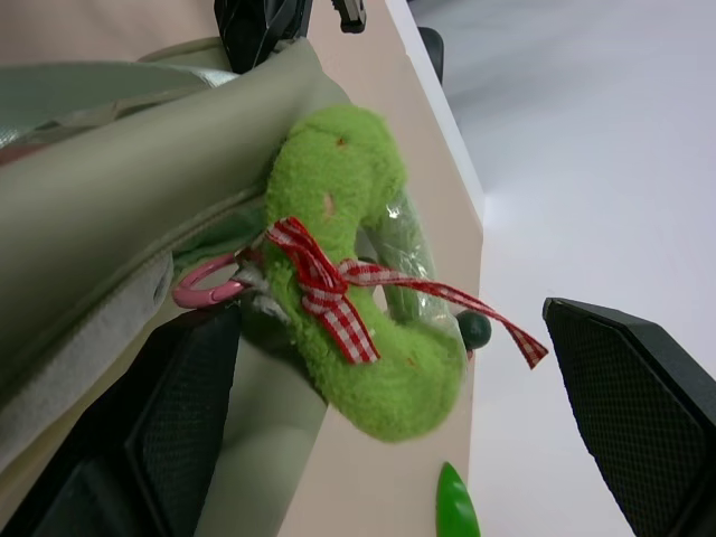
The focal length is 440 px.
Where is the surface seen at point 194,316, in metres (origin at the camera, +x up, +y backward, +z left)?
(-0.008, -0.081, 0.029)

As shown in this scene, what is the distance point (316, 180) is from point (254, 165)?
15 millimetres

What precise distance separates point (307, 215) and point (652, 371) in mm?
70

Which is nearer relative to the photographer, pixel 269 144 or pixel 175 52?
pixel 269 144

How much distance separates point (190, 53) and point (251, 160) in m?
0.073

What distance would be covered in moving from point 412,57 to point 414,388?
685mm

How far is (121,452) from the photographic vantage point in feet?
0.182

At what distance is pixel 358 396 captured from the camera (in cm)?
9.9

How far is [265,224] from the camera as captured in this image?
10.1 cm

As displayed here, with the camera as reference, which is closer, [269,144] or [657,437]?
[657,437]

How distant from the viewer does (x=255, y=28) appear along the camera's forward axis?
142mm

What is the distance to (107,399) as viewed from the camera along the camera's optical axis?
62 mm

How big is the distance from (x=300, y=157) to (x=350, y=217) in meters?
0.018

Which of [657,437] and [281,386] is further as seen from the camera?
[281,386]

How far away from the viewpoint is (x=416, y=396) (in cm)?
10.6

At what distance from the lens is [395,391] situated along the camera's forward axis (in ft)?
0.339

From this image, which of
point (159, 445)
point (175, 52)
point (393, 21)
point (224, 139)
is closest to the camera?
point (159, 445)

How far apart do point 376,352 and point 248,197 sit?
0.048 metres

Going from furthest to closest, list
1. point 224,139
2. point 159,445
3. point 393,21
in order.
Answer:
point 393,21, point 224,139, point 159,445

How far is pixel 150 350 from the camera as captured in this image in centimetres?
7.0

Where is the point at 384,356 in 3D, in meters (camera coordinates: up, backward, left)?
(-0.020, -0.103, -0.007)

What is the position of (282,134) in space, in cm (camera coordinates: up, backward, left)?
(3.2, -10.4, 1.7)

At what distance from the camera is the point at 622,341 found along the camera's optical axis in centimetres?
7.2
